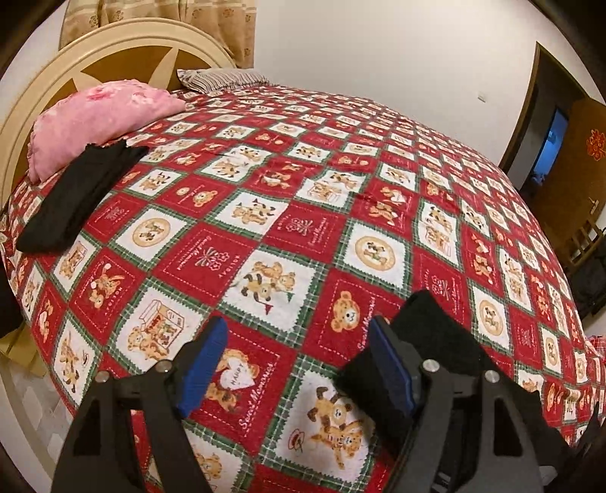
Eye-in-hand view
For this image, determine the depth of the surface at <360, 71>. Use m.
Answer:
1.407 metres
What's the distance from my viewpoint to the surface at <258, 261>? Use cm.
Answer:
24.0 centimetres
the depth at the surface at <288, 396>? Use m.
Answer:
0.155 metres
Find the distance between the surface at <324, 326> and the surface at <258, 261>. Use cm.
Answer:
9.6 centimetres
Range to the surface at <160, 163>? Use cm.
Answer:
36.4 centimetres
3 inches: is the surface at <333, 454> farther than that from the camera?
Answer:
yes
